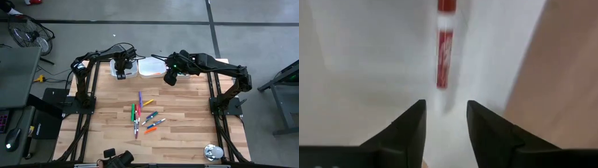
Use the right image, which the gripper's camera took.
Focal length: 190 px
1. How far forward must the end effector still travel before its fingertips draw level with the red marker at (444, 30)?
4.1 cm
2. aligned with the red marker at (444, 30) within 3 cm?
no
